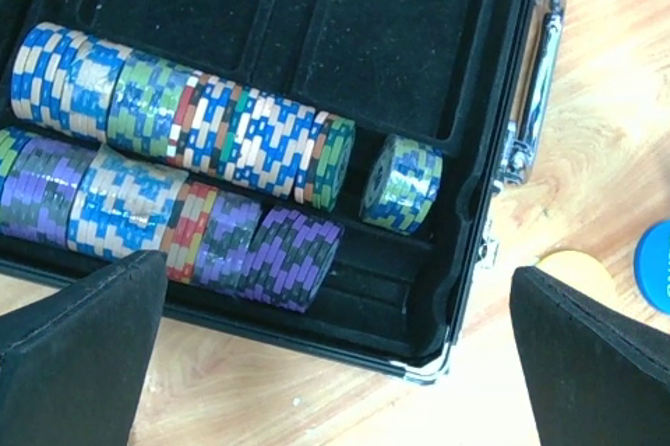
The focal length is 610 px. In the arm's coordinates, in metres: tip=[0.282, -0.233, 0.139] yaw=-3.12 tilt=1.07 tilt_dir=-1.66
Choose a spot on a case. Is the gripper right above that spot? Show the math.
Case: pixel (392, 18)
Spot straight below the gripper: (295, 287)
Gap right in the image ≈ 0.047 m
Gap up in the image ≈ 0.131 m
Image right, in the arm's axes = (cos(yaw), sin(yaw)) = (cos(-3.12), sin(-3.12)) = (-1.000, -0.022)
Image up, in the arm's axes = (-sin(yaw), cos(yaw)) = (0.022, -1.000)
Move = gap right * image right + gap up * image up = 0.047 * (-1.000, -0.022) + 0.131 * (0.022, -1.000) = (-0.044, -0.132) m
Goal = tip + move = (0.282, -0.233) + (-0.044, -0.132) = (0.238, -0.365) m
Length of the move = sqrt((-0.044)^2 + (-0.132)^2) = 0.139 m
Lined up (within 0.02 m)? 0.139 >= 0.02, so no
